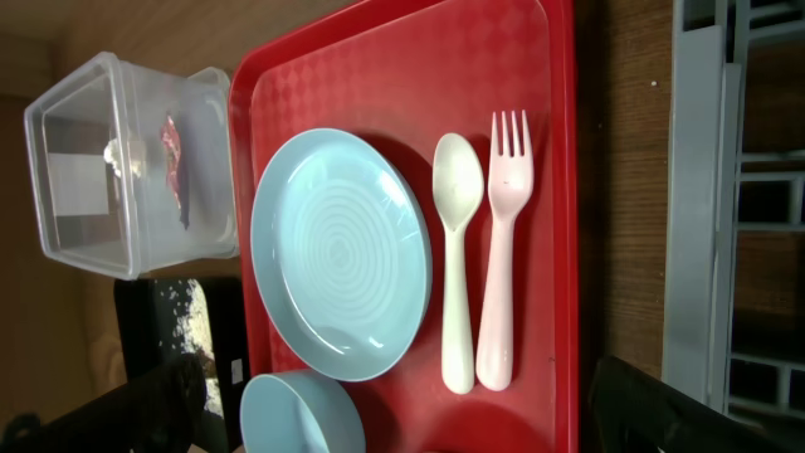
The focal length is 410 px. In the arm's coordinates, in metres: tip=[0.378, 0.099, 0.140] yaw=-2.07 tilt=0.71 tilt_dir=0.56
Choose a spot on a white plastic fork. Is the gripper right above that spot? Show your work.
White plastic fork: at (510, 186)
Spot straight below the gripper: (561, 273)
Gap right in the image ≈ -0.029 m
Gap up in the image ≈ 0.042 m
Image right, in the arm's axes = (cos(yaw), sin(yaw)) = (cos(-2.07), sin(-2.07)) = (-0.479, -0.878)
Image up, in the arm's axes = (-sin(yaw), cos(yaw)) = (0.878, -0.479)
Move = gap right * image right + gap up * image up = -0.029 * (-0.479, -0.878) + 0.042 * (0.878, -0.479) = (0.051, 0.005) m
New position = tip + move = (0.378, 0.099) + (0.051, 0.005) = (0.429, 0.104) m
Length of the move = sqrt(0.051^2 + 0.005^2) = 0.051 m
Lined up (within 0.02 m)? 0.051 >= 0.02, so no
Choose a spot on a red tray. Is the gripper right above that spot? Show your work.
Red tray: at (398, 73)
Spot straight below the gripper: (561, 273)
Gap right in the image ≈ -0.111 m
Gap up in the image ≈ 0.115 m
Image right, in the arm's axes = (cos(yaw), sin(yaw)) = (cos(-2.07), sin(-2.07)) = (-0.479, -0.878)
Image up, in the arm's axes = (-sin(yaw), cos(yaw)) = (0.878, -0.479)
Move = gap right * image right + gap up * image up = -0.111 * (-0.479, -0.878) + 0.115 * (0.878, -0.479) = (0.154, 0.042) m
New position = tip + move = (0.378, 0.099) + (0.154, 0.042) = (0.532, 0.141) m
Length of the move = sqrt(0.154^2 + 0.042^2) = 0.160 m
Lined up (within 0.02 m)? 0.160 >= 0.02, so no
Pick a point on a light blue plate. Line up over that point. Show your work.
Light blue plate: at (340, 230)
Spot straight below the gripper: (561, 273)
Gap right in the image ≈ -0.165 m
Gap up in the image ≈ 0.008 m
Image right, in the arm's axes = (cos(yaw), sin(yaw)) = (cos(-2.07), sin(-2.07)) = (-0.479, -0.878)
Image up, in the arm's axes = (-sin(yaw), cos(yaw)) = (0.878, -0.479)
Move = gap right * image right + gap up * image up = -0.165 * (-0.479, -0.878) + 0.008 * (0.878, -0.479) = (0.086, 0.141) m
New position = tip + move = (0.378, 0.099) + (0.086, 0.141) = (0.464, 0.240) m
Length of the move = sqrt(0.086^2 + 0.141^2) = 0.165 m
Lined up before moving (within 0.02 m)? 0.165 >= 0.02, so no
